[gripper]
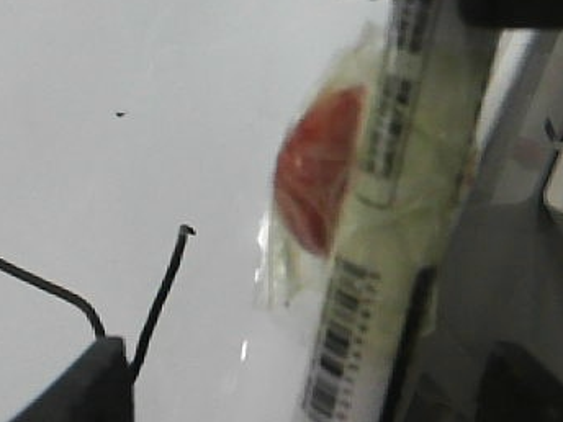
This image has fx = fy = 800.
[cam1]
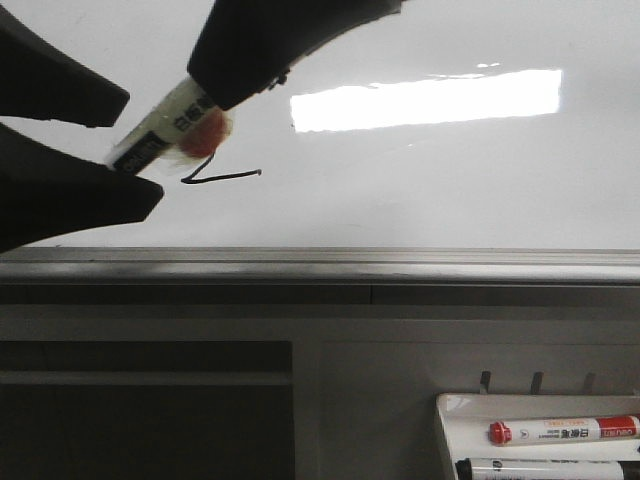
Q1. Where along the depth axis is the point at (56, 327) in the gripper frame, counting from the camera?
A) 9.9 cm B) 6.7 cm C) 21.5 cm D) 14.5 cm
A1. C)

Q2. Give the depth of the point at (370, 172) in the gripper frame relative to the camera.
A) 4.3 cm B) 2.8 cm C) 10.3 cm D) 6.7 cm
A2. C)

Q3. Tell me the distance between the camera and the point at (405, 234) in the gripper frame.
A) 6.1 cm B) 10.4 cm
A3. B)

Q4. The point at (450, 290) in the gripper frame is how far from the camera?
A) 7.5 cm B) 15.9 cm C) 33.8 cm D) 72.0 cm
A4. C)

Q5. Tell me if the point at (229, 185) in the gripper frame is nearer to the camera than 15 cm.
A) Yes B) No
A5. B)

